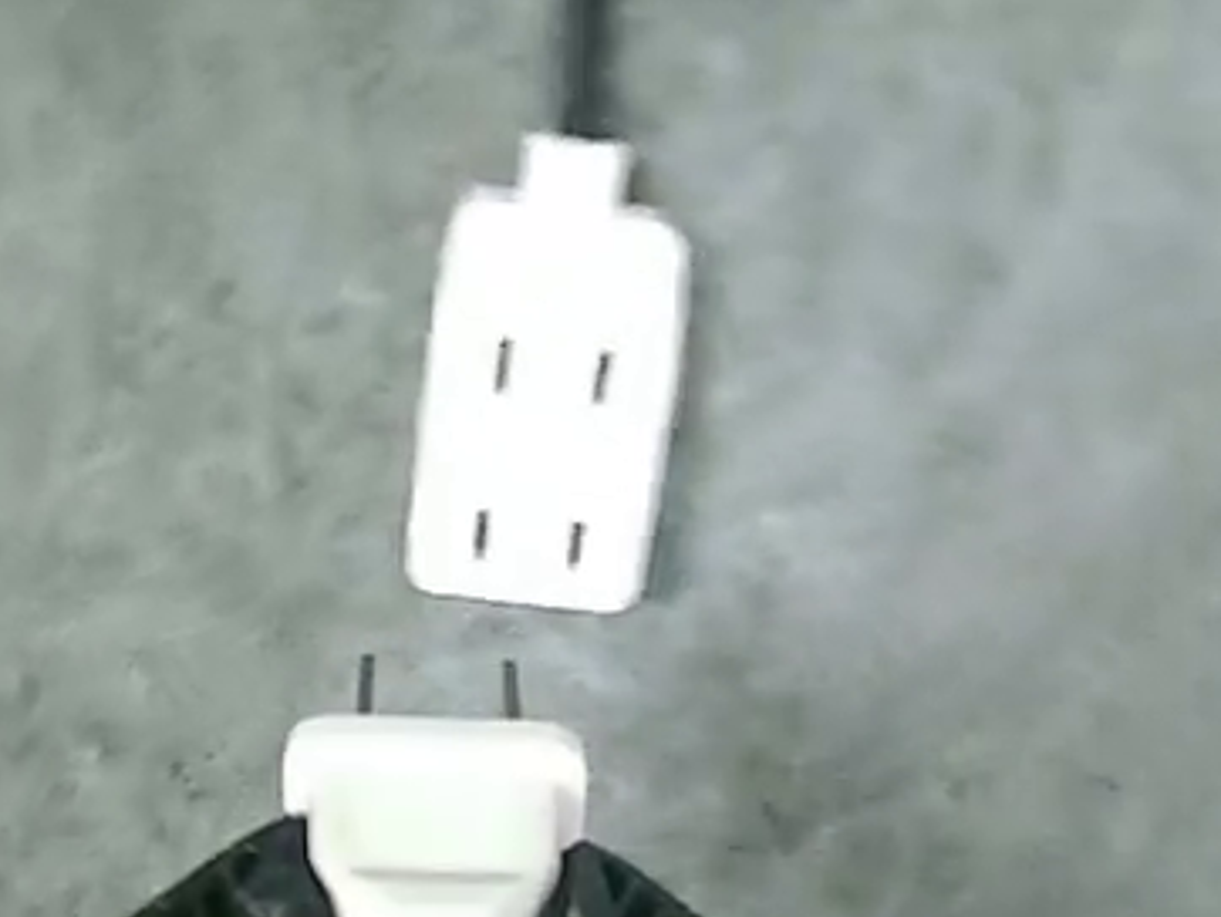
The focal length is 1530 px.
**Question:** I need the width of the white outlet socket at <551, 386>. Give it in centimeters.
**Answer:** 3.4

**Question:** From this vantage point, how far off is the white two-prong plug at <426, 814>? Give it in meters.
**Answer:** 0.128

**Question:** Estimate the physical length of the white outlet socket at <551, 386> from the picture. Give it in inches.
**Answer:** 2.5

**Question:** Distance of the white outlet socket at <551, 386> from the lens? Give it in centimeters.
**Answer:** 20.6

